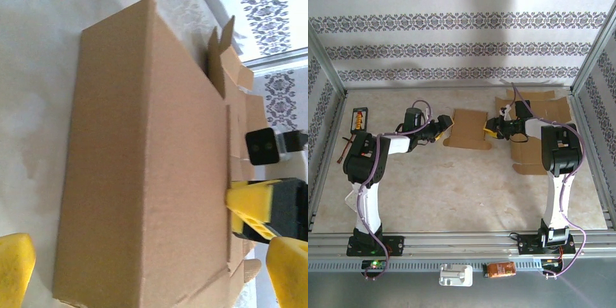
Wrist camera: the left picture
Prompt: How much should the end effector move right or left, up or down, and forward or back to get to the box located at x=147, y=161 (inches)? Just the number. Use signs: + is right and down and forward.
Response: [-0.1, -0.7, 1.4]

